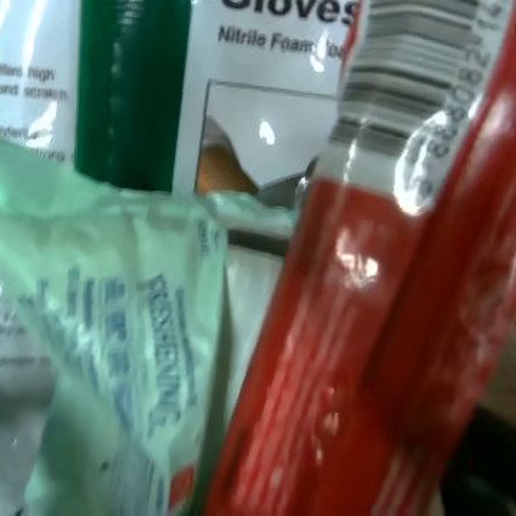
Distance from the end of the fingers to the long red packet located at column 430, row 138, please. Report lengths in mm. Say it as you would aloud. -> sixty-nine millimetres
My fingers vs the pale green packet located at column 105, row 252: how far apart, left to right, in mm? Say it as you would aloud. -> left twelve millimetres
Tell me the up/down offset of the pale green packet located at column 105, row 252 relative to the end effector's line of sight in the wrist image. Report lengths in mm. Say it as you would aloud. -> up forty-three millimetres
